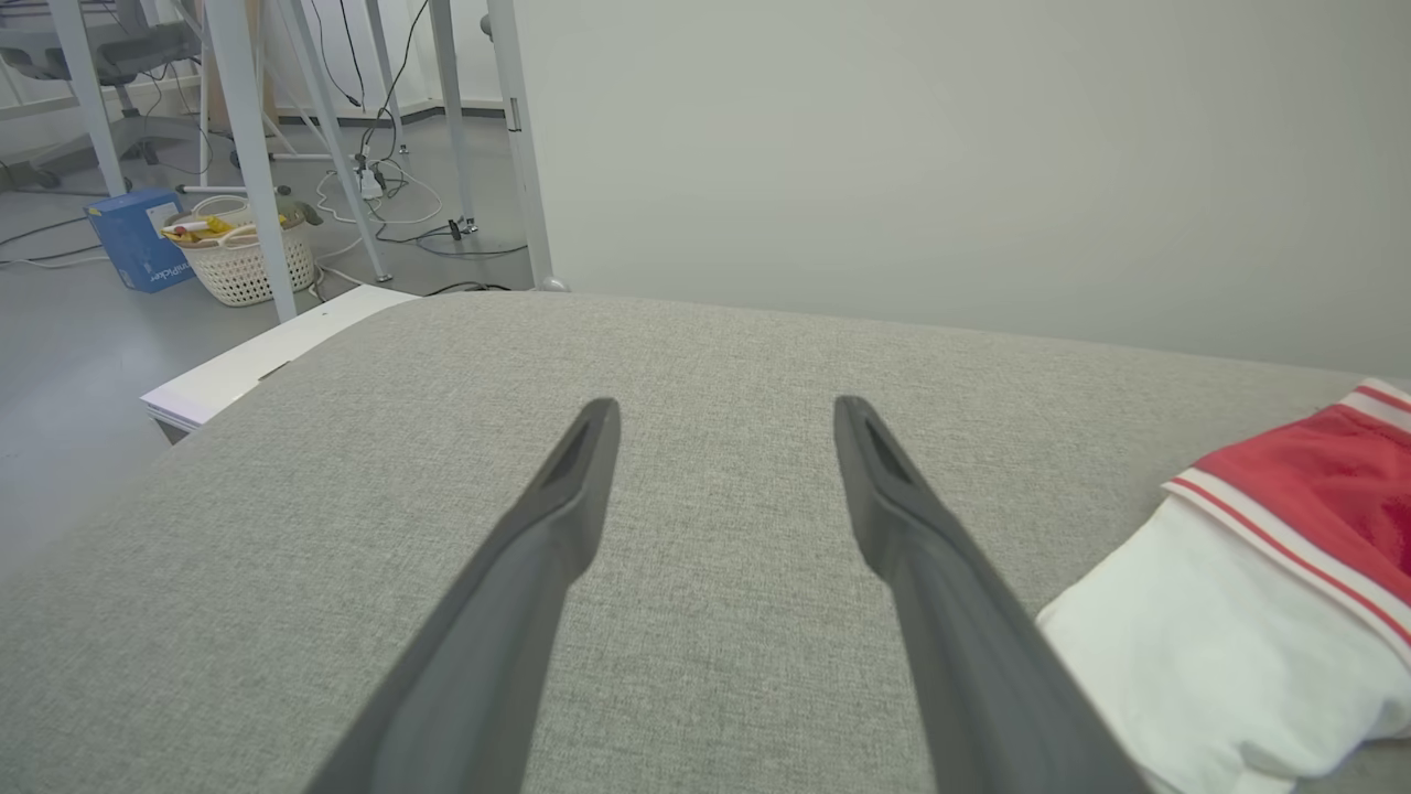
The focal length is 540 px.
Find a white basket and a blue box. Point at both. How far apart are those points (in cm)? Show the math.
White basket: at (236, 255), depth ≈ 106.2 cm
Blue box: at (138, 236), depth ≈ 111.9 cm
Gap in the image plane ≈ 29.6 cm
Depth gap = 111.9 - 106.2 = 5.7 cm
Total distance = √(gap in the image plane² + depth gap²) = √(29.6² + 5.7²) = 30.1 cm
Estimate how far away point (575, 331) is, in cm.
36.0
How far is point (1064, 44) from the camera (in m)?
0.442
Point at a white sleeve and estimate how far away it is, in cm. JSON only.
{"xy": [1201, 652], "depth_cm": 17.5}
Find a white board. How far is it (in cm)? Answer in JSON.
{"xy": [265, 353], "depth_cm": 67.6}
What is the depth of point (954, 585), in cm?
6.6
